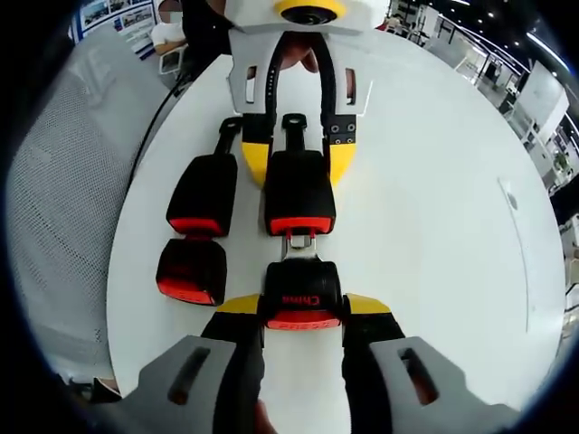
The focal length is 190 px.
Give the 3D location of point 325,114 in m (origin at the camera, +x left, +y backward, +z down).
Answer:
(-0.019, -0.117, -0.069)

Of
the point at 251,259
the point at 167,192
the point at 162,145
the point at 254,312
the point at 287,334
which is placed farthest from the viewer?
the point at 162,145

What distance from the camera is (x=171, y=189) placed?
6.51 inches

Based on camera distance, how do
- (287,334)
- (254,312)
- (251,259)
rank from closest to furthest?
(254,312) → (287,334) → (251,259)

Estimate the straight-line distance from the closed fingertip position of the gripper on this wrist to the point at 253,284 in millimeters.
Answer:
38

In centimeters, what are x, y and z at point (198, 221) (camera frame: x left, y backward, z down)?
(7.0, -12.5, 0.4)

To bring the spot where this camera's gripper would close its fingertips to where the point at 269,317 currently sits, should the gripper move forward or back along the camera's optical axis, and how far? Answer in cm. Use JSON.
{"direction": "back", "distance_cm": 2.2}

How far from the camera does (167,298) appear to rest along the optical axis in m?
0.119

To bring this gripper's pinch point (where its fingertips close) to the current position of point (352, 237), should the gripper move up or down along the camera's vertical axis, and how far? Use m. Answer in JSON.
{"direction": "up", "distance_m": 0.044}

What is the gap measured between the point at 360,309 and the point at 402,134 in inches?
9.26

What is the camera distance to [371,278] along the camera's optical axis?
0.135 meters

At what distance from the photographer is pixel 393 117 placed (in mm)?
233

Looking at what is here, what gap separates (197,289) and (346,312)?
0.091 m

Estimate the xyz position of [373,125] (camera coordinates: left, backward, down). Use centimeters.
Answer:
(-10.1, -21.9, -11.9)

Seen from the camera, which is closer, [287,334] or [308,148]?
[287,334]

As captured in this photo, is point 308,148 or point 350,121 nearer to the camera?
point 350,121

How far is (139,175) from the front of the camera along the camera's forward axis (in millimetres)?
173

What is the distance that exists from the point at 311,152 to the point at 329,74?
0.228 ft

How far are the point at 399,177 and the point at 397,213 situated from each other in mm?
46

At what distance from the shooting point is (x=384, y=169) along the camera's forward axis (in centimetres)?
18.5

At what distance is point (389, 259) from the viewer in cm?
14.3

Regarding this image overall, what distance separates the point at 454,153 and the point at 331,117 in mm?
251

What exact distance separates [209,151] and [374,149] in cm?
18.5

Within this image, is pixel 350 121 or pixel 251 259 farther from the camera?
pixel 251 259

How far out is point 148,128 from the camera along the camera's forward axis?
19.4 cm

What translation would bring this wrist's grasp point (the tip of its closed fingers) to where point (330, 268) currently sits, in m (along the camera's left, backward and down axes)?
(-0.018, 0.005, -0.027)

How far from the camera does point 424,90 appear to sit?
0.305 m
